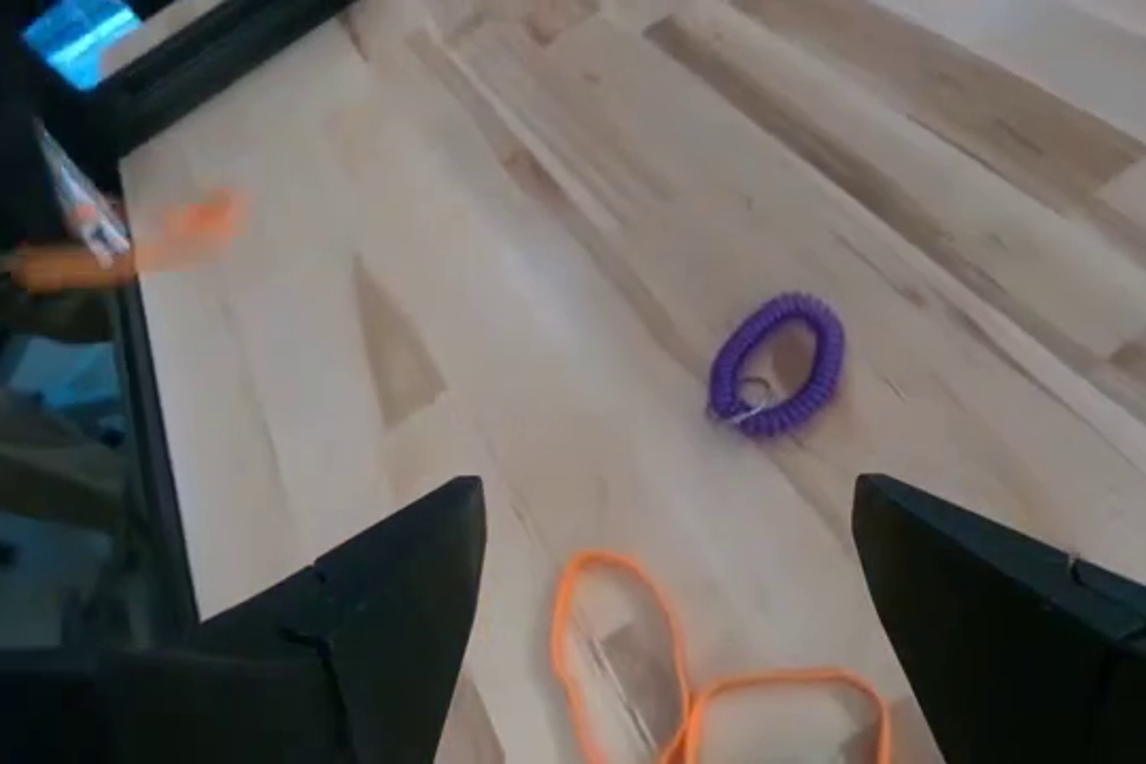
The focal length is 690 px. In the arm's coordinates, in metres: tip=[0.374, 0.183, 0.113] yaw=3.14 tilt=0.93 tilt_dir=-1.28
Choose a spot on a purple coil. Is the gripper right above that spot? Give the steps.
Purple coil: at (762, 423)
Going straight down, the gripper lands at: (801, 624)
Gap right in the image ≈ -0.004 m
Gap up in the image ≈ 0.065 m
Image right, in the arm's axes = (cos(yaw), sin(yaw)) = (cos(3.14), sin(3.14)) = (-1.000, 0.002)
Image up, in the arm's axes = (-sin(yaw), cos(yaw)) = (-0.002, -1.000)
Move = gap right × image right + gap up × image up = -0.004 × (-1.000, 0.002) + 0.065 × (-0.002, -1.000) = (0.004, -0.065) m
Target = tip + move = (0.374, 0.183) + (0.004, -0.065) = (0.378, 0.118) m
Distance to move = √(0.004² + (-0.065)²) = 0.065 m
Lined up (within 0.02 m)? 0.065 ≥ 0.02, so no
